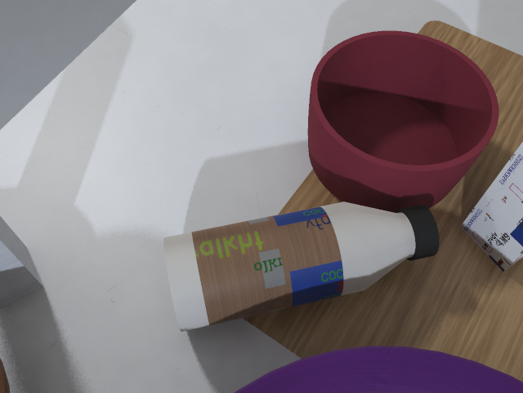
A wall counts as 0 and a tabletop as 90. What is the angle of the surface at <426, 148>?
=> About 90 deg
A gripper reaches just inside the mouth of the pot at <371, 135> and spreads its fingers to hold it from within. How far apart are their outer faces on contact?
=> About 10 cm
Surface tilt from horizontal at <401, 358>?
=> About 81 deg
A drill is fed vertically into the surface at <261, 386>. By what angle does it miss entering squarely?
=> About 82 deg
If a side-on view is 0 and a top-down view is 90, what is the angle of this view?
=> About 58 deg
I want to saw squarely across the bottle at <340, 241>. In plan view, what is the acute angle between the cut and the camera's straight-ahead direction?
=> About 13 deg
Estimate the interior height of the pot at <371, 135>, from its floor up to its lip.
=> About 5 cm
